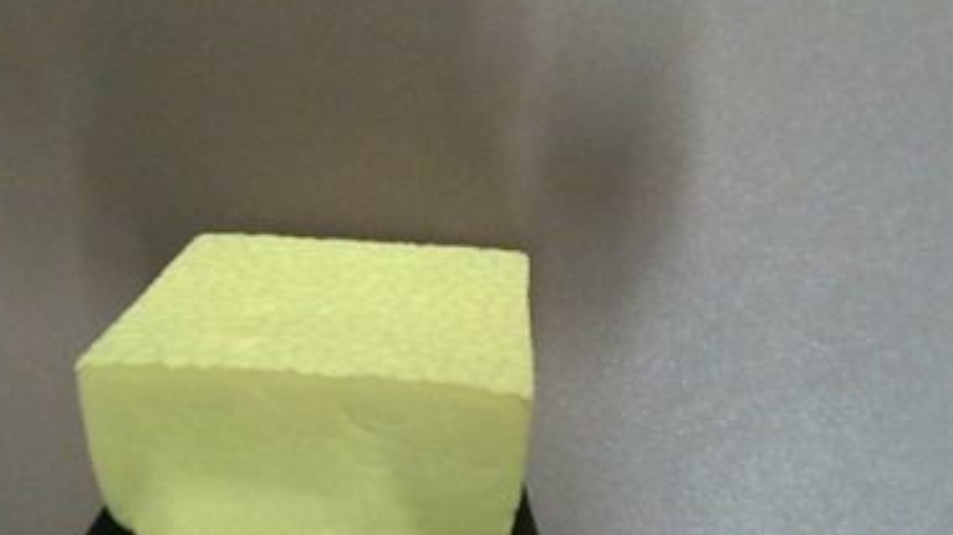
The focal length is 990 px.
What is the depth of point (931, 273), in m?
0.166
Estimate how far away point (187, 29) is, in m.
0.180
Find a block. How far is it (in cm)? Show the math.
Position in the image: (307, 406)
Edges: (105, 497), (510, 520)
Size in the image = sqrt((510 - 105)^2 + (520 - 497)^2) = 406 px
Actual size: about 5.3 cm
Depth = focal length * actual size / size in the image = 990 * 5.3 / 406 = 12.9 cm
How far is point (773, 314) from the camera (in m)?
0.173
